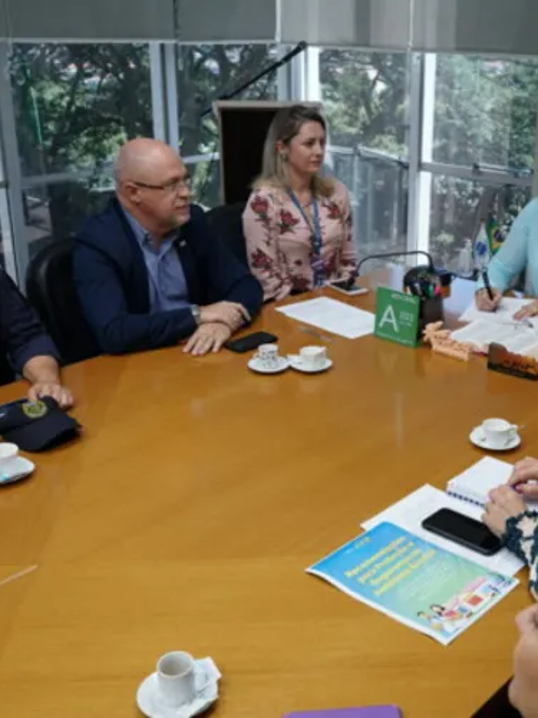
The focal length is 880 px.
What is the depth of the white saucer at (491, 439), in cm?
178.6
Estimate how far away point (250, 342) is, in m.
2.33
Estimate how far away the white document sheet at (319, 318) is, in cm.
258.6
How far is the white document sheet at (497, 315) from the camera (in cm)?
262.1
